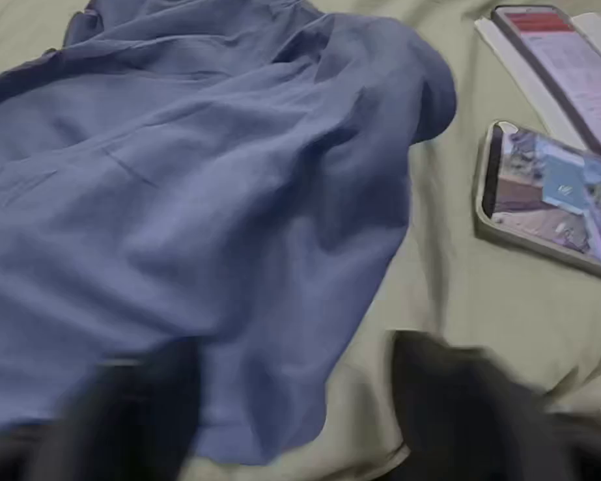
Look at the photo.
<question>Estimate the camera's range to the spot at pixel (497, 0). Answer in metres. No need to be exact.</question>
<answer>0.25 metres from the camera.</answer>
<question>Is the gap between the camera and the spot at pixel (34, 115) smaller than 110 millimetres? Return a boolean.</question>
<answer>false</answer>
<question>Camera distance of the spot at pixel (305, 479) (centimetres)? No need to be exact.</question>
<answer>12 centimetres.</answer>
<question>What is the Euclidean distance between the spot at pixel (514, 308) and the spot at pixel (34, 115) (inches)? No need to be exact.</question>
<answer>Estimated: 14 inches.</answer>
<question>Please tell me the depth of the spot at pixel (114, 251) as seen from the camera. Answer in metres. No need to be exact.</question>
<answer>Approximately 0.15 metres.</answer>
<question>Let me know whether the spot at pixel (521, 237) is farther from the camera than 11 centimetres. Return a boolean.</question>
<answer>true</answer>
